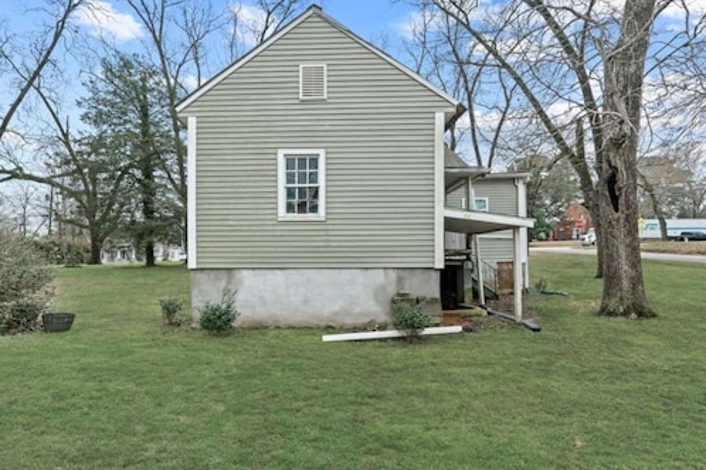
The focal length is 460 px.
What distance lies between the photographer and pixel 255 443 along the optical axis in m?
4.17

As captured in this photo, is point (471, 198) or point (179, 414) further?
point (471, 198)

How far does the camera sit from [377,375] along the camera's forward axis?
6542 mm

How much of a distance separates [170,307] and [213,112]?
4.39 metres

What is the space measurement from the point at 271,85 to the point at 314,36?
1396mm

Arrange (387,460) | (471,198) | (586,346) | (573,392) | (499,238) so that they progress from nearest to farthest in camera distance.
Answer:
(387,460) < (573,392) < (586,346) < (471,198) < (499,238)

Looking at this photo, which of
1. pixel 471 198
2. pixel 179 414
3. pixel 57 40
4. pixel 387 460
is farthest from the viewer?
pixel 57 40

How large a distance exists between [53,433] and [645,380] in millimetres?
7238

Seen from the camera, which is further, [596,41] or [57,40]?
[57,40]

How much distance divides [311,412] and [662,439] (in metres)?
3.44

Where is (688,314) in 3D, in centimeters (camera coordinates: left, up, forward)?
(-791, -191, 1146)

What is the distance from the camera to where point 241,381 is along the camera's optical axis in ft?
20.0

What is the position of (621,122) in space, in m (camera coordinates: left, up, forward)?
(-5.03, 2.11, 9.15)

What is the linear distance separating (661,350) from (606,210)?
13.4 feet

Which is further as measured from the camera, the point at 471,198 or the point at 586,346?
the point at 471,198

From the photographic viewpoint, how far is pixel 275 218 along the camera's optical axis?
992 cm

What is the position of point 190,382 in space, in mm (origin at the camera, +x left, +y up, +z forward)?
(2177, -1981, 5999)

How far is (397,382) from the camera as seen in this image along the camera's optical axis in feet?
20.4

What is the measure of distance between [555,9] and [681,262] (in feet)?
72.2

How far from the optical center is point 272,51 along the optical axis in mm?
10111

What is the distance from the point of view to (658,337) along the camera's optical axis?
907 centimetres

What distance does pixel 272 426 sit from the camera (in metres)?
4.58

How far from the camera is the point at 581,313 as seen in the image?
1163cm
